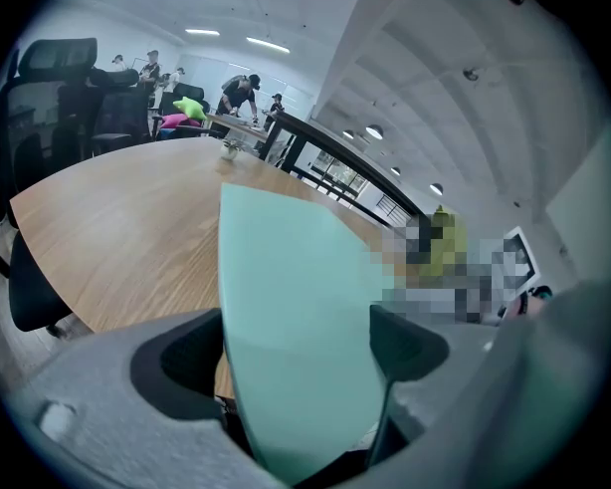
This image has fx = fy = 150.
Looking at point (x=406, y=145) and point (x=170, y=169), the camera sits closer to point (x=170, y=169).
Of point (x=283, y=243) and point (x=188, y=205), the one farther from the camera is point (x=188, y=205).
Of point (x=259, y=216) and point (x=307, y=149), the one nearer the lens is point (x=259, y=216).
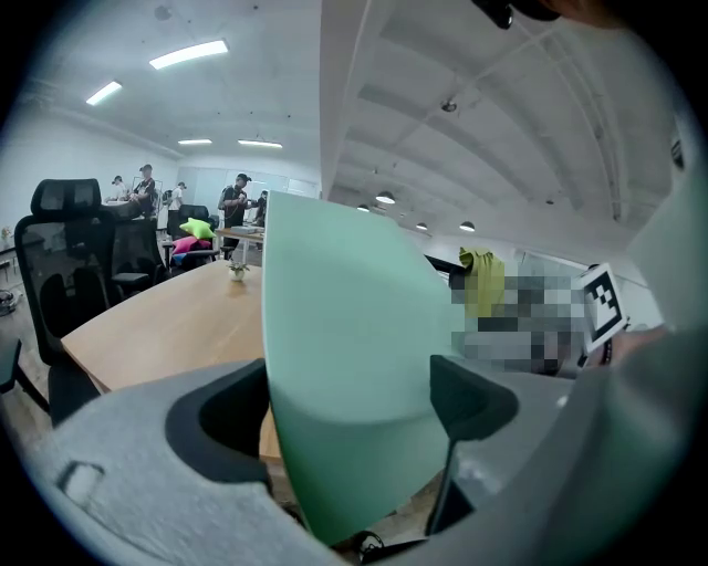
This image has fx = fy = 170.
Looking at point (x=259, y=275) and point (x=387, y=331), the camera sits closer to point (x=387, y=331).
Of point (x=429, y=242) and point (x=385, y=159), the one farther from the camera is point (x=429, y=242).
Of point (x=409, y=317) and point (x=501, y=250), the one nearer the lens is point (x=409, y=317).
